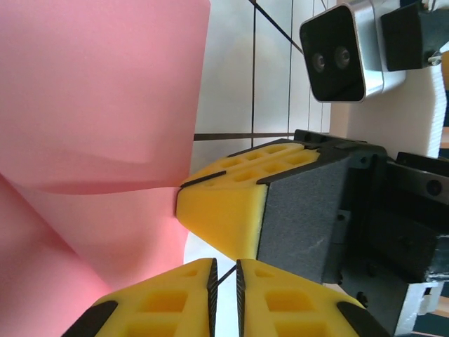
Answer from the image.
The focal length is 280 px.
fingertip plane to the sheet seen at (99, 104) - 32 millimetres.
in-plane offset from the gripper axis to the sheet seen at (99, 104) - 47 millimetres left, 49 millimetres up.
